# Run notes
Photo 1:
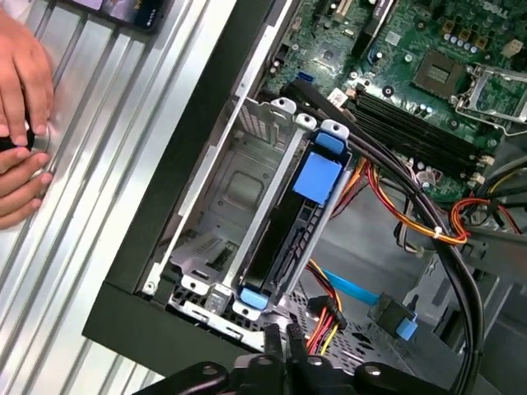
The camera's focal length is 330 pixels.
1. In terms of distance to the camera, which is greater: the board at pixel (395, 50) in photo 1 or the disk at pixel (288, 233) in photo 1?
the board
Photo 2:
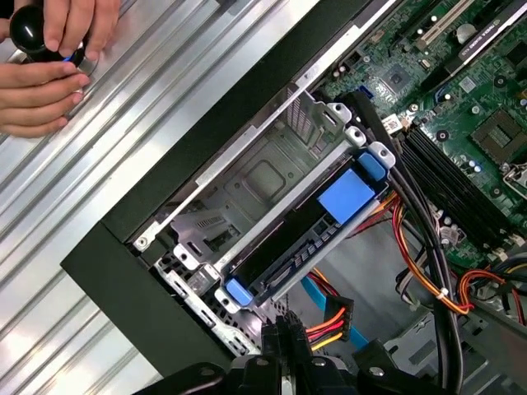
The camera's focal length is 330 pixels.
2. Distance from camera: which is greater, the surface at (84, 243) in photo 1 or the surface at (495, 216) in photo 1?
the surface at (84, 243) in photo 1
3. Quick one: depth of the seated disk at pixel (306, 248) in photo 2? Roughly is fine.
19 cm
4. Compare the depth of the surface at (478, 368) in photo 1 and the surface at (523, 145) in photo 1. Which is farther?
the surface at (523, 145) in photo 1
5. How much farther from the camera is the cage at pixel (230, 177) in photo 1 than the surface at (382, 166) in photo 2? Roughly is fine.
17 cm
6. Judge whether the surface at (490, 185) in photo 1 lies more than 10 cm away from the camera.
yes
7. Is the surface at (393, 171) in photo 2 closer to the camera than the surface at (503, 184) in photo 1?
yes
